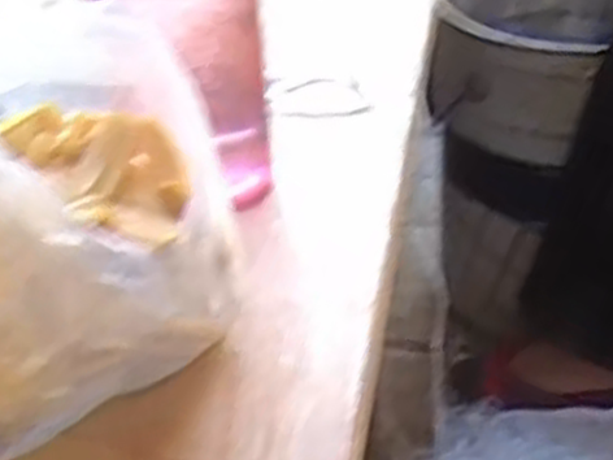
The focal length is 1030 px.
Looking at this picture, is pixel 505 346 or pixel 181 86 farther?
pixel 505 346

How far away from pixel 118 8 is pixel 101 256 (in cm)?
10.3

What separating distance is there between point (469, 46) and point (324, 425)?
64.7 cm

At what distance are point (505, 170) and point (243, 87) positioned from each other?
57.4cm

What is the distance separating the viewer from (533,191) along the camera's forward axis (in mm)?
1058

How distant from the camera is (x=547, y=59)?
0.95 metres

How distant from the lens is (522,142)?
3.379ft

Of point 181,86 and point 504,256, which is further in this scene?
point 504,256

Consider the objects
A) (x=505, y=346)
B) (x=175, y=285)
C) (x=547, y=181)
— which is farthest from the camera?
(x=505, y=346)

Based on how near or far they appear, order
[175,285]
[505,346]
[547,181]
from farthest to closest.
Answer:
[505,346], [547,181], [175,285]

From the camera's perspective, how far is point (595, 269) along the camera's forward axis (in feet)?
3.58

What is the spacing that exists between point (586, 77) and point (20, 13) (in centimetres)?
65.7

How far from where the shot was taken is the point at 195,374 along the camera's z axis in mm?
438

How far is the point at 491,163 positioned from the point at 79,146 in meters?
0.67

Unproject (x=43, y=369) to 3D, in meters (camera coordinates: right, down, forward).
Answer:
(-0.100, 0.053, 0.384)

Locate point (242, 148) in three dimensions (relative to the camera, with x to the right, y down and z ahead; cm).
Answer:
(-3.5, -4.5, 56.4)

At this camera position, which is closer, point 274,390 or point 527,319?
point 274,390

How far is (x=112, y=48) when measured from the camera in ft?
1.36

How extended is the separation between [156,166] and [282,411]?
0.396ft

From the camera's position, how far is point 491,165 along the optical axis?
106.7cm

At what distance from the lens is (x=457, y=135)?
1.07 metres

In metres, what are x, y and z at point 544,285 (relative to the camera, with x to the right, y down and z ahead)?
(0.249, 0.058, 1.114)

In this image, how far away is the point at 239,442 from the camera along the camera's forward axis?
15.91 inches
